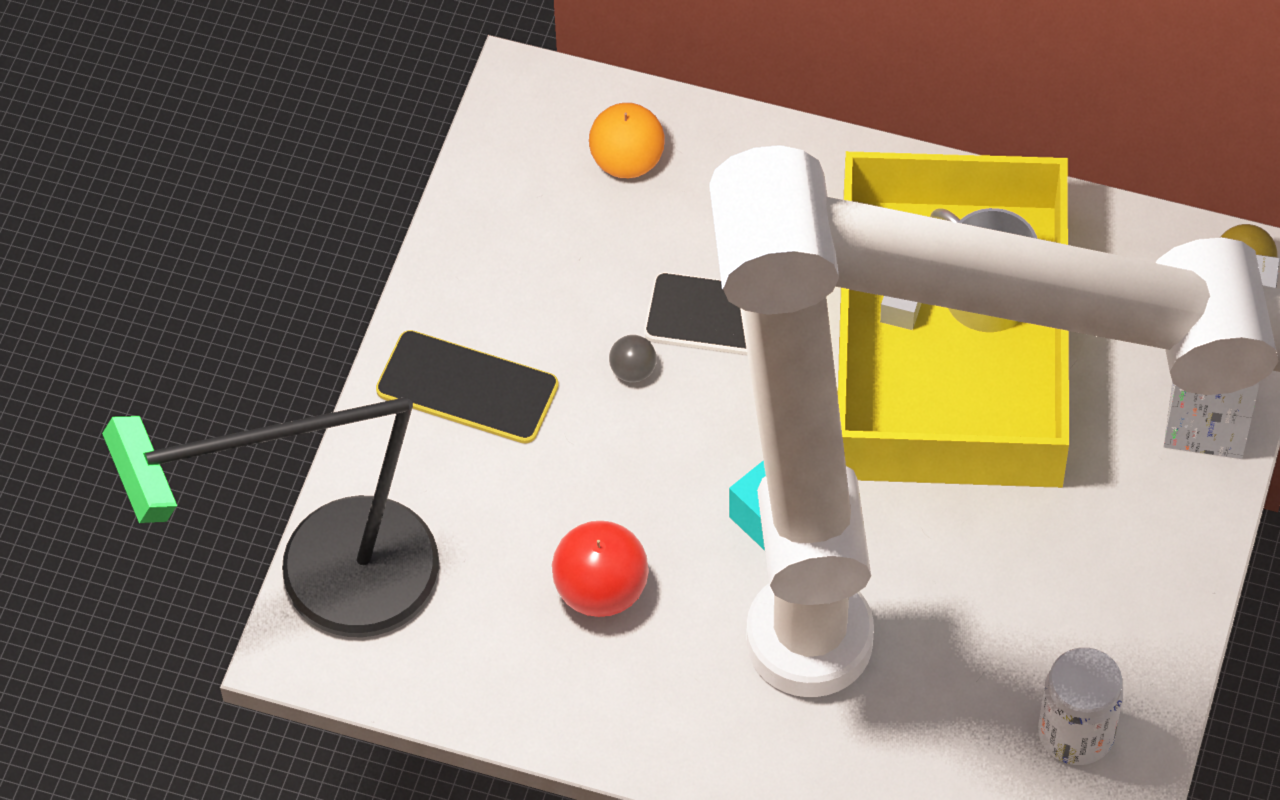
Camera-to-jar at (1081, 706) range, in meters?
It's about 3.1 m away.
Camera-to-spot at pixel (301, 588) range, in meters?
It's about 3.3 m away.
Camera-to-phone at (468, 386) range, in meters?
It's about 3.4 m away.
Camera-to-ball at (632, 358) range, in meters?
It's about 3.4 m away.
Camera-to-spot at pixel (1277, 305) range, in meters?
It's about 2.9 m away.
